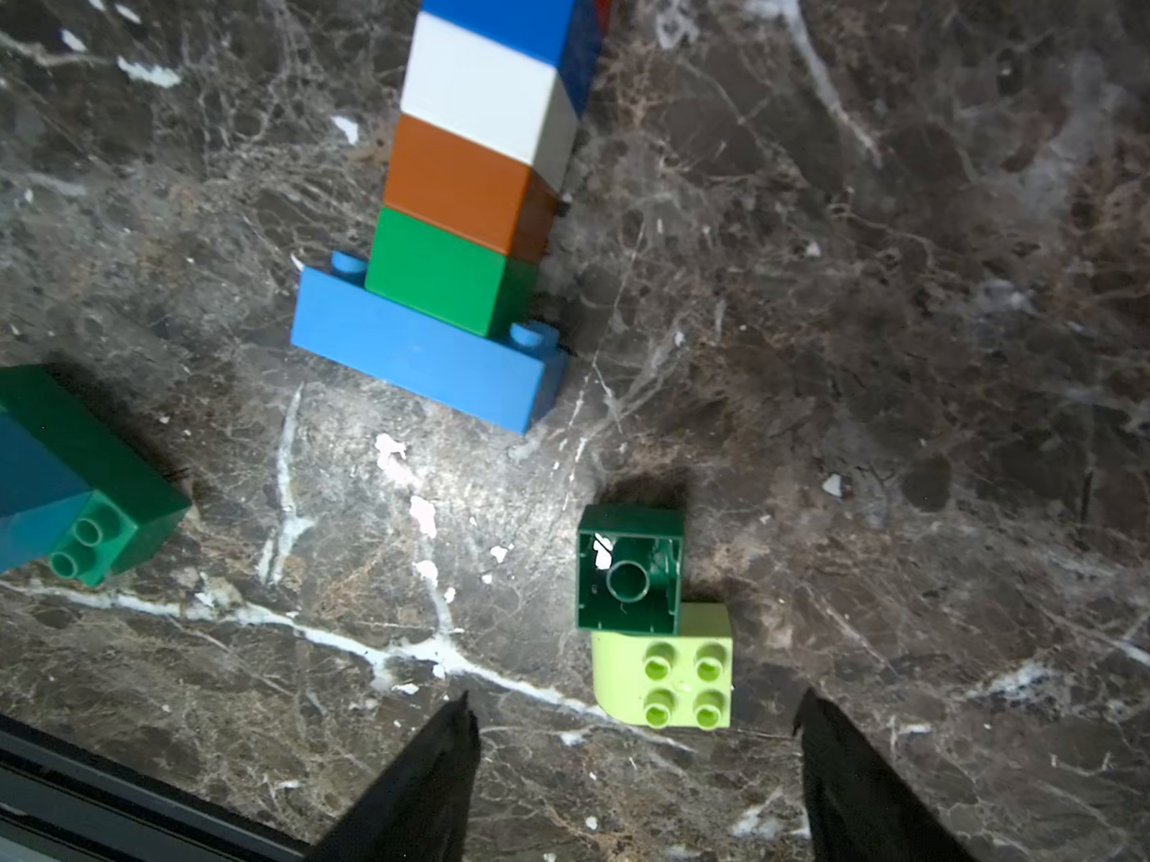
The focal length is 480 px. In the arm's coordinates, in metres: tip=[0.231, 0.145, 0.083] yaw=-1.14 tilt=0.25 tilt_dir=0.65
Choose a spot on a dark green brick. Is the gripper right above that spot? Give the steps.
Dark green brick: pixel (629, 572)
Where the gripper would land: (644, 579)
Error right in the image ≈ -0.004 m
Error up in the image ≈ 0.000 m
Image right, in the arm's axes = (cos(yaw), sin(yaw)) = (cos(-1.14), sin(-1.14)) = (0.418, -0.909)
Image up, in the arm's axes = (-sin(yaw), cos(yaw)) = (0.909, 0.418)
Move = error right · image right + error up · image up = -0.004 · (0.418, -0.909) + 0.000 · (0.909, 0.418) = (-0.002, 0.004) m
Target = tip + move = (0.231, 0.145) + (-0.002, 0.004) = (0.229, 0.149) m
Length of the move = √((-0.002)² + 0.004²) = 0.004 m
Lined up (within 0.02 m)? 0.004 < 0.02, so yes
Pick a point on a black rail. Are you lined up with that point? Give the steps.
Black rail: pixel (61, 752)
Where the gripper would land: (644, 579)
Error right in the image ≈ -0.247 m
Error up in the image ≈ -0.095 m
Image right, in the arm's axes = (cos(yaw), sin(yaw)) = (cos(-1.14), sin(-1.14)) = (0.418, -0.909)
Image up, in the arm's axes = (-sin(yaw), cos(yaw)) = (0.909, 0.418)
Move = error right · image right + error up · image up = -0.247 · (0.418, -0.909) + (-0.095) · (0.909, 0.418) = (-0.190, 0.185) m
Target = tip + move = (0.231, 0.145) + (-0.190, 0.185) = (0.041, 0.330) m
Length of the move = √((-0.190)² + 0.185²) = 0.265 m
Lined up (within 0.02 m)? 0.265 ≥ 0.02, so no
